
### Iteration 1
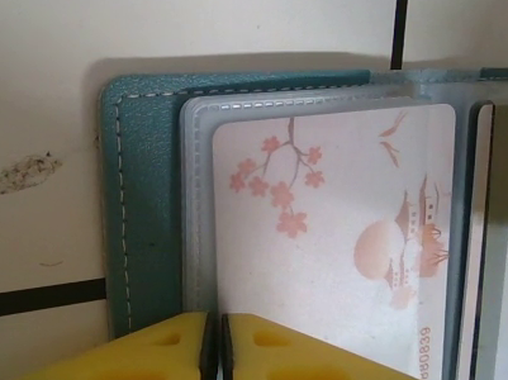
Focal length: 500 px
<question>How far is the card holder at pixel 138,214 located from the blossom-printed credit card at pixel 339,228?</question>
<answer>4.0 cm</answer>
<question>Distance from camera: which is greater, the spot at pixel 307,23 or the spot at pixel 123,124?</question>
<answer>The spot at pixel 307,23</answer>
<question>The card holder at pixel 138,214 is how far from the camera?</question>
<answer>8.6 cm</answer>
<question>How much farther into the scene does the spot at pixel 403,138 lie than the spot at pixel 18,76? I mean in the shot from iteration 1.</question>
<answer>3.3 cm</answer>
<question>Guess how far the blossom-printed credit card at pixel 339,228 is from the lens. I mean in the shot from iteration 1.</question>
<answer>10.2 cm</answer>

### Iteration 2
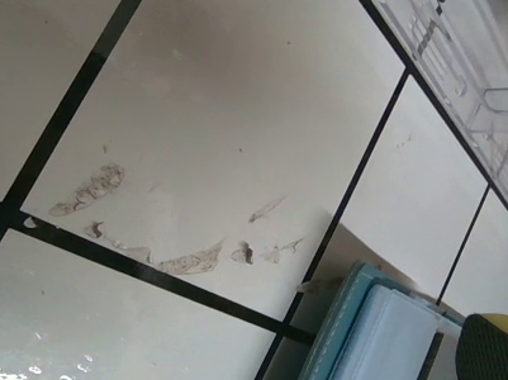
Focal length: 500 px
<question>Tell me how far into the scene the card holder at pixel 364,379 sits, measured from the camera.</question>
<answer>17.5 cm</answer>
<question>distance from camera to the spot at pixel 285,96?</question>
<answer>13.9 cm</answer>
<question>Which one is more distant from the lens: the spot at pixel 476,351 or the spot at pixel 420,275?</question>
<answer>The spot at pixel 420,275</answer>
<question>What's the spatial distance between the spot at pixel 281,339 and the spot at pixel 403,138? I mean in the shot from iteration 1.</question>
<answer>4.9 cm</answer>
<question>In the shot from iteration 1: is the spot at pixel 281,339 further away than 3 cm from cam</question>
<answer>Yes</answer>
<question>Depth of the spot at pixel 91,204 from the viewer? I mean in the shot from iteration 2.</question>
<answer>10.7 cm</answer>
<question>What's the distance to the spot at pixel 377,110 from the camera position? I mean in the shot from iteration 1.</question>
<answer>10.1 cm</answer>
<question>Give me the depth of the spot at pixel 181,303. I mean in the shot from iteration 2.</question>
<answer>13.3 cm</answer>
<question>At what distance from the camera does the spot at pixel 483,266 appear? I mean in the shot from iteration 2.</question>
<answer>26.7 cm</answer>
